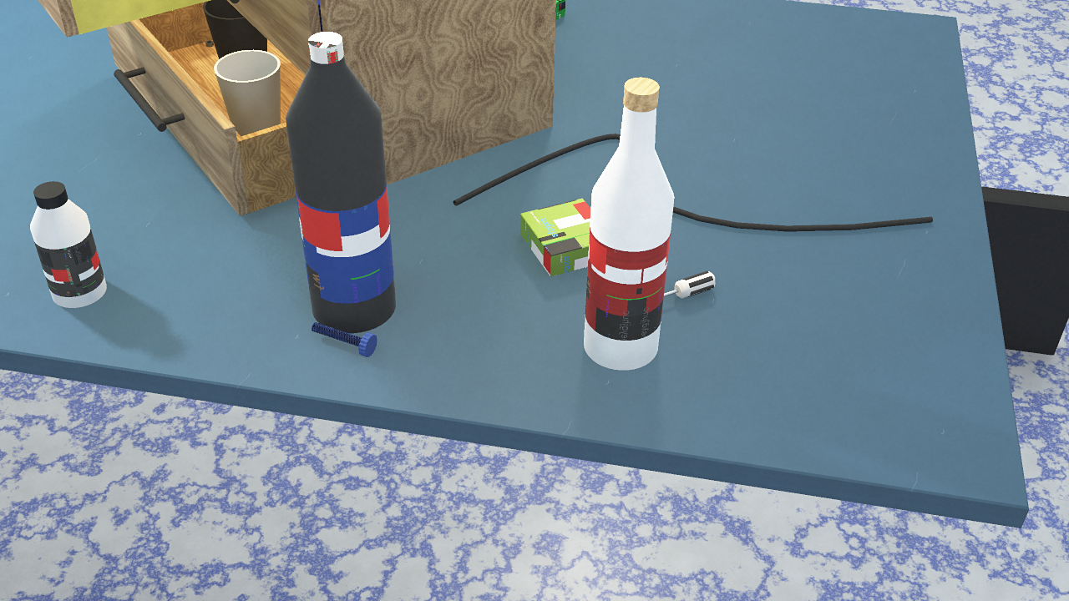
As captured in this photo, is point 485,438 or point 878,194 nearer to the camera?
point 485,438

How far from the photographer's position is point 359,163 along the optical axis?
111.9 centimetres

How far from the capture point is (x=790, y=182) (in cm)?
146.3

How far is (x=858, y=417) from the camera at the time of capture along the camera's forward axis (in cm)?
116.2

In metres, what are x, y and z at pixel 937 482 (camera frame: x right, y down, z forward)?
(0.366, 0.165, 1.102)

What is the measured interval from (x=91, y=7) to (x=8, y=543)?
50.68 inches

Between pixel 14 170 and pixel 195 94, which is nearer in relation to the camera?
pixel 195 94

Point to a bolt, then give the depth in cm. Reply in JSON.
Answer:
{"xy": [362, 342], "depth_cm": 120.4}

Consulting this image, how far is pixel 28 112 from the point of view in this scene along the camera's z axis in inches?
61.44

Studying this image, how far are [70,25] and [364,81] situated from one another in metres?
0.322

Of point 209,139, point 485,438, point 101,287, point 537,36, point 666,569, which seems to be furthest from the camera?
point 666,569

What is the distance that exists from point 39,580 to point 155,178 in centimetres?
94.0

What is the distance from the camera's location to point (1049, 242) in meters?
2.336

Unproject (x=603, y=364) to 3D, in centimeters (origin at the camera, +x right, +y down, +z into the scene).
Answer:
(6.9, 6.4, 121.0)

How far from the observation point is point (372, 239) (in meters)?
1.182

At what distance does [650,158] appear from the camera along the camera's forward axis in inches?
42.35

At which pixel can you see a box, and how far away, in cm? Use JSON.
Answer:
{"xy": [559, 235], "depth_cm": 132.7}

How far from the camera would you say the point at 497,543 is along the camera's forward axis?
2119 millimetres

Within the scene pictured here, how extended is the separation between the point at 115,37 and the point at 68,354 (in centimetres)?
53.9
